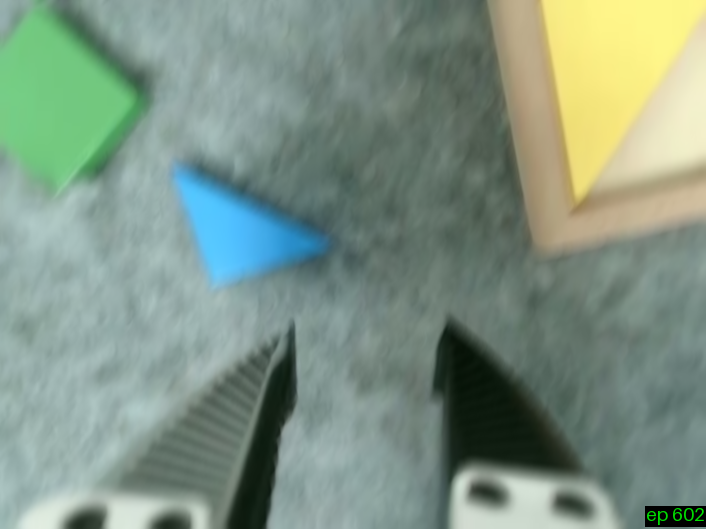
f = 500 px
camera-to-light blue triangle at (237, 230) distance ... 134 mm
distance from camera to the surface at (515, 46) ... 119 mm
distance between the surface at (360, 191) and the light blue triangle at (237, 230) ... 35 mm
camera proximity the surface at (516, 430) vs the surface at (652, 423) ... The surface at (516, 430)
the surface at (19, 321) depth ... 149 mm
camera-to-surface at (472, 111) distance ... 134 mm
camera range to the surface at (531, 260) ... 140 mm
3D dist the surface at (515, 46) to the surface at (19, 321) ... 155 mm
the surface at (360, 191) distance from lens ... 138 mm
